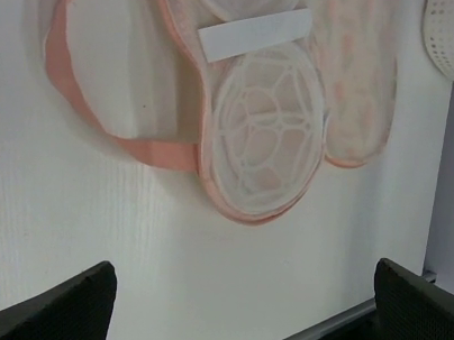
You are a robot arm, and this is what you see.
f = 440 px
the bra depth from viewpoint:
13.9 inches
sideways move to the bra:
Right 1.3 inches
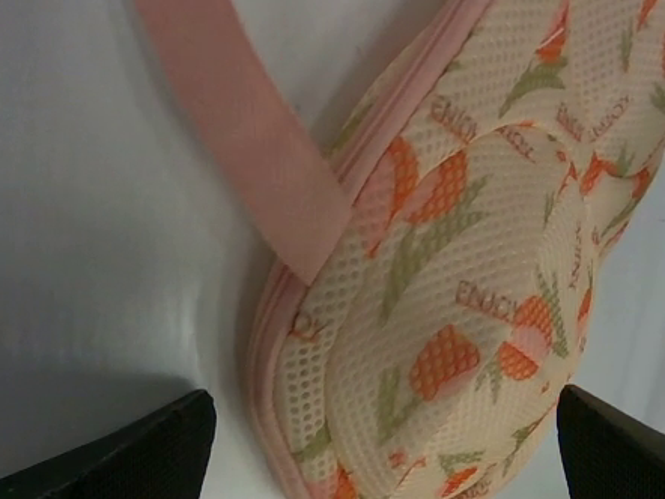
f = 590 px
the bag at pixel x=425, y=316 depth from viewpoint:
6.2 inches
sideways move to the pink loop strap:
Left 0.9 inches
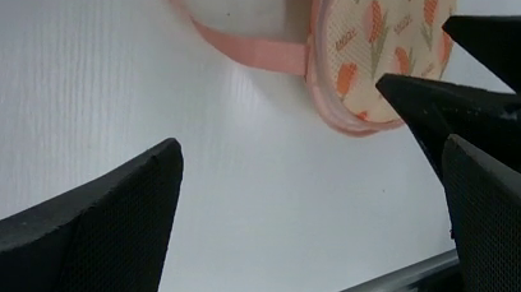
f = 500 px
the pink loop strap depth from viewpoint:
12.7 inches
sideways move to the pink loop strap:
Left 0.9 inches
